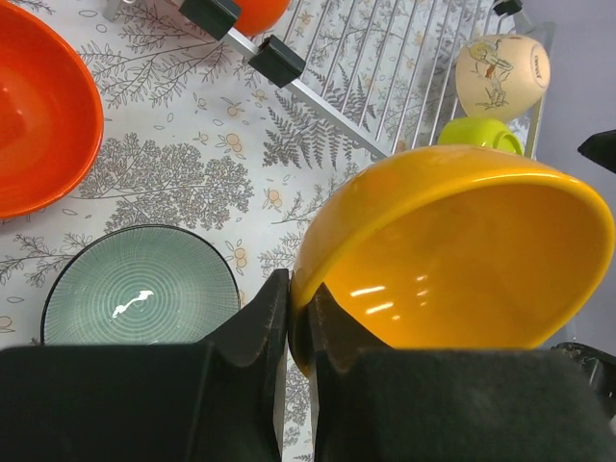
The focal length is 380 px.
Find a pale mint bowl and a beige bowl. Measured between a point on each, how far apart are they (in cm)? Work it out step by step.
Pale mint bowl: pixel (148, 284), depth ≈ 25.7 cm
Beige bowl: pixel (501, 69), depth ≈ 39.6 cm
Difference across the image ≈ 38.0 cm
Depth difference = 39.6 - 25.7 = 13.9 cm
Distance = √(difference across the image² + depth difference²) = √(38.0² + 13.9²) = 40.5 cm
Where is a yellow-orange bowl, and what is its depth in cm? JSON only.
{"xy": [449, 245], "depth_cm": 16.8}
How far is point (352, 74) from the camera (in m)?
0.390
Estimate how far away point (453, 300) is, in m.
0.170
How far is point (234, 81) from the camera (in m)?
0.318
